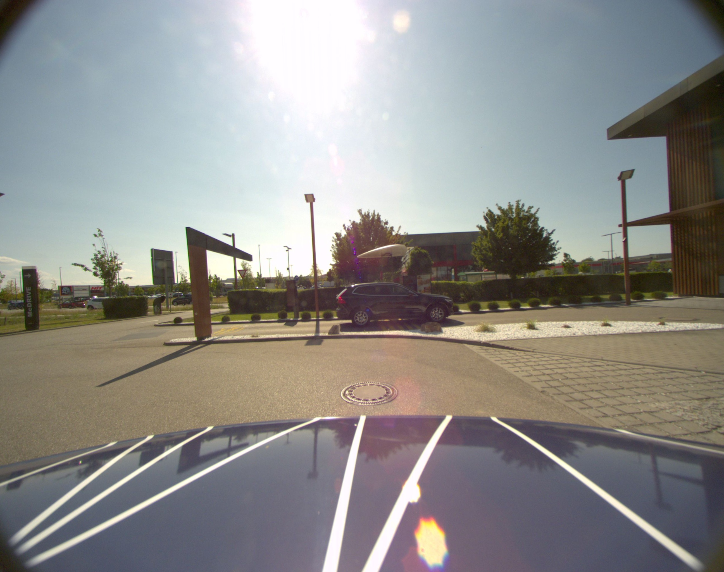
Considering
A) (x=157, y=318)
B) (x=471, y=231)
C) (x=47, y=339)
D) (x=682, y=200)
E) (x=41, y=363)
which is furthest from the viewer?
(x=471, y=231)

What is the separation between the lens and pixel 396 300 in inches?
374

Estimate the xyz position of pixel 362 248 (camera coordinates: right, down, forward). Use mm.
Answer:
(-73, -2604, 16482)

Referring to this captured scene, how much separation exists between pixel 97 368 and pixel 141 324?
10.6 metres

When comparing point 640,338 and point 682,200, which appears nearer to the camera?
point 640,338

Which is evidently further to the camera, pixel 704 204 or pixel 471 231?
pixel 471 231

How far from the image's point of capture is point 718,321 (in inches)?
299

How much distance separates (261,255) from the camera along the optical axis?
53091 millimetres

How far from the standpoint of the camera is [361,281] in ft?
58.0

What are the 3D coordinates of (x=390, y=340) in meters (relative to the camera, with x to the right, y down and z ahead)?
(0.75, 1.42, 6.98)

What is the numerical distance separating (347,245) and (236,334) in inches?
350

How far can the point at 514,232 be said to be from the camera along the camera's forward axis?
15.4 metres

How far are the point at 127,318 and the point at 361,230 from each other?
16.6 meters

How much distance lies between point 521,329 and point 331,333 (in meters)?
6.13

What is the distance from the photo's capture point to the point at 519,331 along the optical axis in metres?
7.30

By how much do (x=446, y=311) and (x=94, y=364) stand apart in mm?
10260

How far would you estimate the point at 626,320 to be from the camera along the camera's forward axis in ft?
28.3

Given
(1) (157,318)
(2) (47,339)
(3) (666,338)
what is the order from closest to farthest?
(3) (666,338)
(2) (47,339)
(1) (157,318)

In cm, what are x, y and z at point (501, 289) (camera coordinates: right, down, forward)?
(935, 3, 1721)

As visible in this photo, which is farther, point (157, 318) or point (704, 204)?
point (157, 318)

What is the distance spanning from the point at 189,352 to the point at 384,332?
232 inches

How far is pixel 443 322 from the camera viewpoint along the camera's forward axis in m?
9.52

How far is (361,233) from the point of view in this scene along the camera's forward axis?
17.1m
